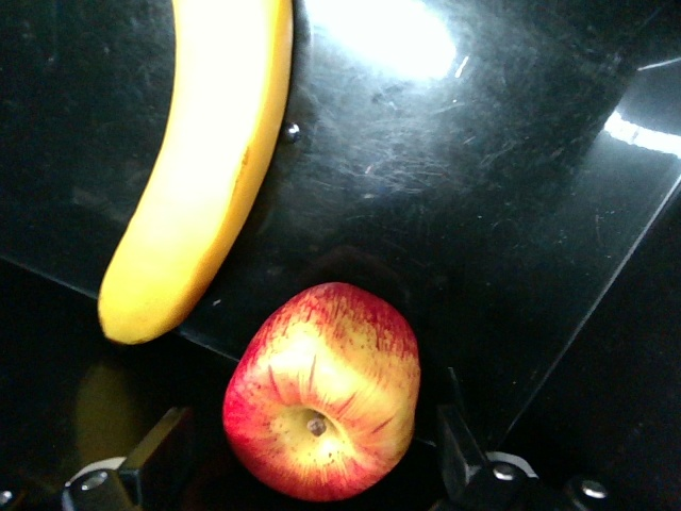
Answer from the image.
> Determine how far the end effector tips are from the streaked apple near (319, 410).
0.035 m.
